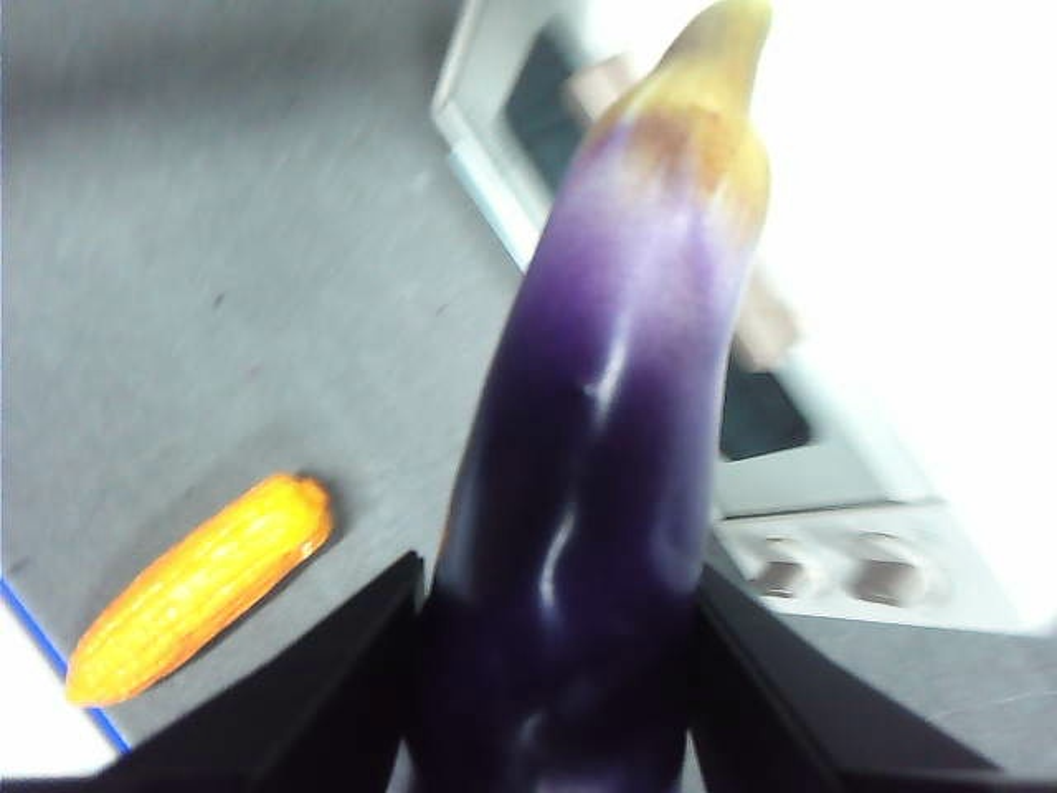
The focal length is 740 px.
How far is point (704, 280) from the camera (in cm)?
10.8
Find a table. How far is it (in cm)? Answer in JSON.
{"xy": [199, 298], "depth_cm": 40.0}
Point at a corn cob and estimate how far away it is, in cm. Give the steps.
Pixel: (199, 587)
Edge pixels: (164, 552), (226, 629)
Size in the image = sqrt((226 - 164)^2 + (629 - 552)^2) = 99 px
True size: about 4.6 cm
Distance = focal length * true size / size in the image = 740 * 4.6 / 99 = 34.4 cm
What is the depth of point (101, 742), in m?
0.345
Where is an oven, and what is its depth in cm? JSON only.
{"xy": [793, 481], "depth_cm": 35.7}
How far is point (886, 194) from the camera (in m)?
0.274
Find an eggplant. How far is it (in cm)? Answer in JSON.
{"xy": [610, 413], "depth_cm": 10.0}
